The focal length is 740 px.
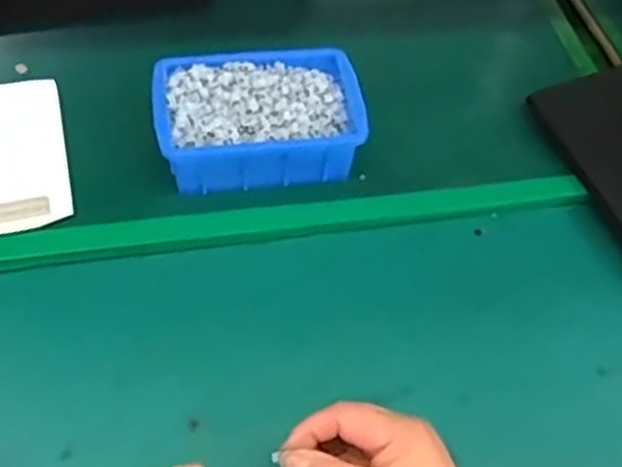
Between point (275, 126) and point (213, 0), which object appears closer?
point (275, 126)

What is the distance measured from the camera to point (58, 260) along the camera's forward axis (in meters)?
0.52

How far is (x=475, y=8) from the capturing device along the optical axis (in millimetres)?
692

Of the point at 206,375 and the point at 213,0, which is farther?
the point at 213,0

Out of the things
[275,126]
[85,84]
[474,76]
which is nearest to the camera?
[275,126]

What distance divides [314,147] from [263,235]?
8.1 cm

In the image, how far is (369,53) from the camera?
2.202ft

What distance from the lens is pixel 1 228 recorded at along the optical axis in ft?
1.68

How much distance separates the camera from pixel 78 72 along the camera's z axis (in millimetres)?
608

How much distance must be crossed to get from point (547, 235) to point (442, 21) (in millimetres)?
247

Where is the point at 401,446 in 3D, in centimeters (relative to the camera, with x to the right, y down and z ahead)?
(4.8, 11.3, 39.9)

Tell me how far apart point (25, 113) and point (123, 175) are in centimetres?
9.3

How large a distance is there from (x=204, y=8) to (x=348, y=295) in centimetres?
31.2

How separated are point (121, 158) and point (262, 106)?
0.12 metres

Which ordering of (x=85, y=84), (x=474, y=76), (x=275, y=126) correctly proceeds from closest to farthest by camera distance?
(x=275, y=126) → (x=85, y=84) → (x=474, y=76)

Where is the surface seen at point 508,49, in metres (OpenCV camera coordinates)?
(0.180, -0.169, 0.673)

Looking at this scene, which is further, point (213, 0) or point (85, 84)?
point (213, 0)

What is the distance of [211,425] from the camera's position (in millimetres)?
532

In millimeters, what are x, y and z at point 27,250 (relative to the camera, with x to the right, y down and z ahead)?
(-199, 11, 516)

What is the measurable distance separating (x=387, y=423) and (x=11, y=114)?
1.223ft

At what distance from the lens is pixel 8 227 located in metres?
0.51

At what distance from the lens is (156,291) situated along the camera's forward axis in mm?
543

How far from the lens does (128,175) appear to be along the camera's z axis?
55.7cm
